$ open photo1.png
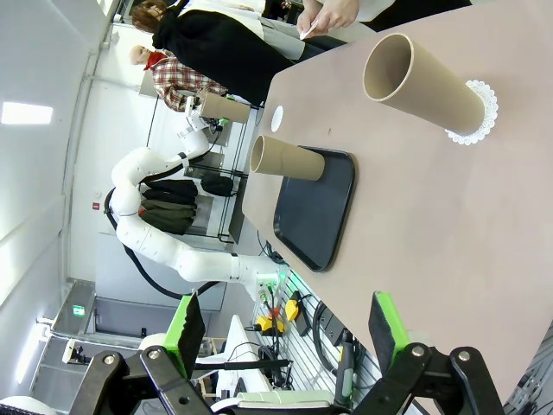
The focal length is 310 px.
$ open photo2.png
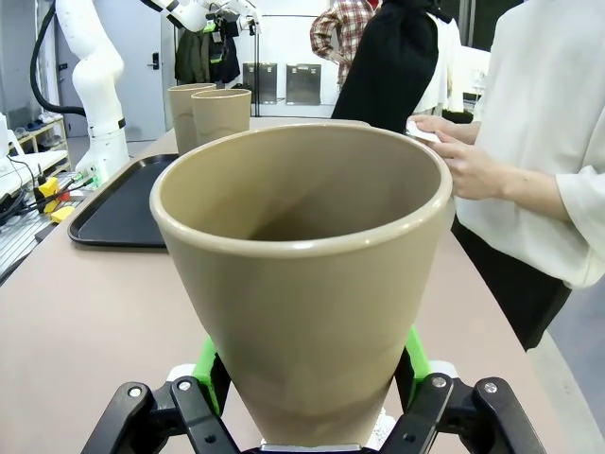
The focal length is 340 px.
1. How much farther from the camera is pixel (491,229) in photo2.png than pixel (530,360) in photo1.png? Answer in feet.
0.9
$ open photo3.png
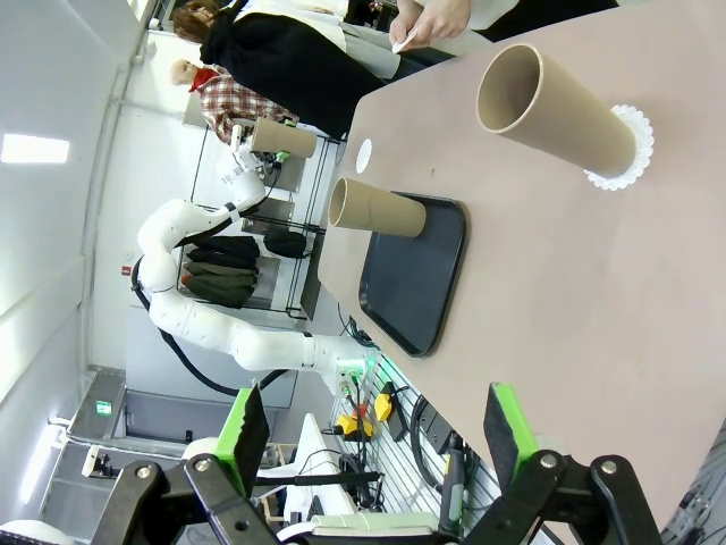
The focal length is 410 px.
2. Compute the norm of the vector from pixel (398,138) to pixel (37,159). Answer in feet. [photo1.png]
11.7
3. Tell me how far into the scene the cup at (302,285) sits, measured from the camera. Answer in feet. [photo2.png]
0.2
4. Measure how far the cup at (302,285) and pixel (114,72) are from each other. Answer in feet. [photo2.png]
3.2
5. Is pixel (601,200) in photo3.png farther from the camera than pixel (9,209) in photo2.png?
no
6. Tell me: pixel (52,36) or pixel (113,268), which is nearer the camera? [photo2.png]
pixel (113,268)
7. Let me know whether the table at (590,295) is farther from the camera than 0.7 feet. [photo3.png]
yes
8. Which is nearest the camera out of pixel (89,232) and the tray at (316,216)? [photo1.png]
tray at (316,216)
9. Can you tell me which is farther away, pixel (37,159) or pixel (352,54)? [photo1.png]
pixel (37,159)
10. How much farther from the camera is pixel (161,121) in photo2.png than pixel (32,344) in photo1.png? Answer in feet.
3.7
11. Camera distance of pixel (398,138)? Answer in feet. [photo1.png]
1.6
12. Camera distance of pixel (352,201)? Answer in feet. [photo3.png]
2.1
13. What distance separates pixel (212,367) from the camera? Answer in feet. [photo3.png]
13.9
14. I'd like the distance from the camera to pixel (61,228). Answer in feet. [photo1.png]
11.8
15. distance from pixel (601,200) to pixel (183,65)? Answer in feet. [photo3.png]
8.1
